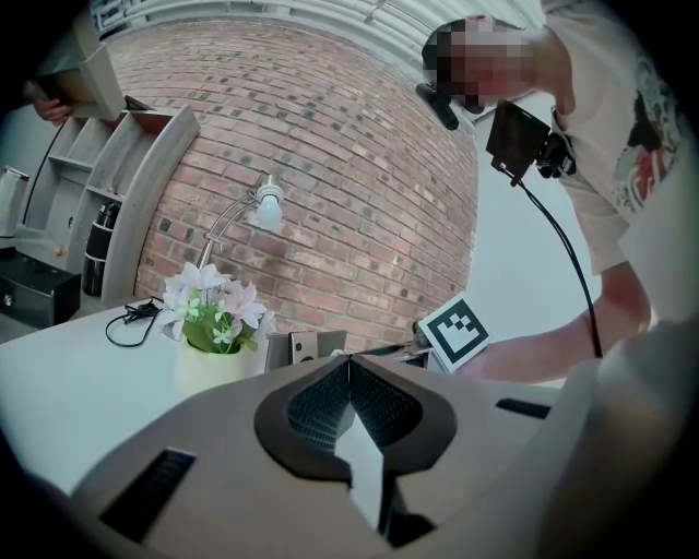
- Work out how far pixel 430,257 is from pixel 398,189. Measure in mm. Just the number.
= 333
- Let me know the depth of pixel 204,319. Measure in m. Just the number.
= 0.169
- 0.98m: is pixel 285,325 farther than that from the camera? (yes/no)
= No.
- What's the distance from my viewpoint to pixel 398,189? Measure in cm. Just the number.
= 62.6
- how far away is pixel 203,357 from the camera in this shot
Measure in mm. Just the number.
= 180
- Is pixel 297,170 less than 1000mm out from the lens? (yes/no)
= Yes.
